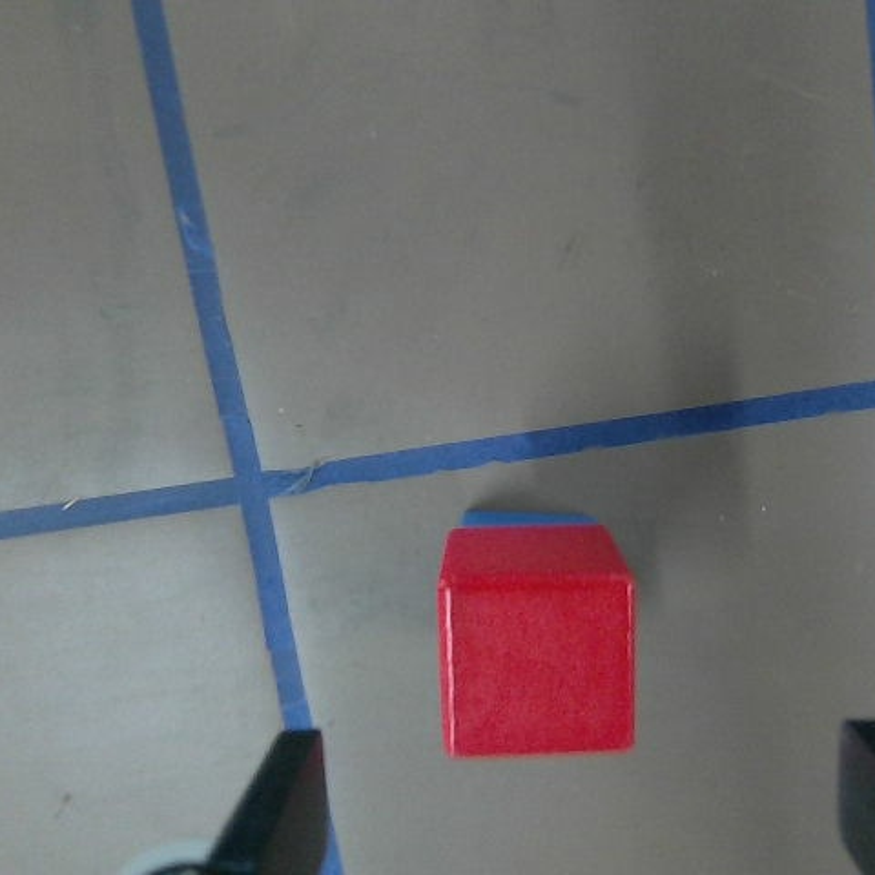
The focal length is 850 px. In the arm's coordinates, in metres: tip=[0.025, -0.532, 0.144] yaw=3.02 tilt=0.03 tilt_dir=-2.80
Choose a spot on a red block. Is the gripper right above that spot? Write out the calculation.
Red block: at (536, 637)
Spot straight below the gripper: (557, 651)
Gap right in the image ≈ -0.005 m
Gap up in the image ≈ 0.003 m
Image right, in the arm's axes = (cos(yaw), sin(yaw)) = (cos(3.02), sin(3.02)) = (-0.993, 0.121)
Image up, in the arm's axes = (-sin(yaw), cos(yaw)) = (-0.121, -0.993)
Move = gap right × image right + gap up × image up = -0.005 × (-0.993, 0.121) + 0.003 × (-0.121, -0.993) = (0.005, -0.004) m
Goal = tip + move = (0.025, -0.532) + (0.005, -0.004) = (0.030, -0.536) m
Length of the move = √(0.005² + (-0.004)²) = 0.006 m
Lined up (within 0.02 m)? 0.006 < 0.02, so yes
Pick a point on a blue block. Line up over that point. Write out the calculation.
Blue block: at (529, 520)
Spot straight below the gripper: (557, 651)
Gap right in the image ≈ -0.004 m
Gap up in the image ≈ 0.015 m
Image right, in the arm's axes = (cos(yaw), sin(yaw)) = (cos(3.02), sin(3.02)) = (-0.993, 0.121)
Image up, in the arm's axes = (-sin(yaw), cos(yaw)) = (-0.121, -0.993)
Move = gap right × image right + gap up × image up = -0.004 × (-0.993, 0.121) + 0.015 × (-0.121, -0.993) = (0.002, -0.015) m
Goal = tip + move = (0.025, -0.532) + (0.002, -0.015) = (0.027, -0.547) m
Length of the move = √(0.002² + (-0.015)²) = 0.015 m
Lined up before the move (within 0.02 m)? 0.015 < 0.02, so yes
